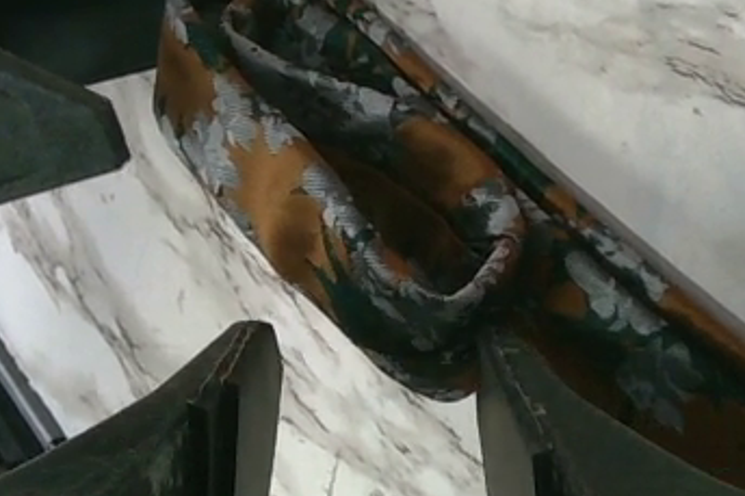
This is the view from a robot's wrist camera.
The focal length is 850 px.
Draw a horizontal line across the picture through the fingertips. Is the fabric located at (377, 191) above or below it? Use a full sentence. The fabric located at (377, 191) appears above the fingertips in the picture.
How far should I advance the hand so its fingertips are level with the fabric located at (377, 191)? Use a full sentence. Along the gripper's pointing direction, the fabric lies ahead of the fingertips by 28 mm.
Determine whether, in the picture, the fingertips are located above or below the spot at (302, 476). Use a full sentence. In the picture, the fingertips are above the spot at (302, 476).
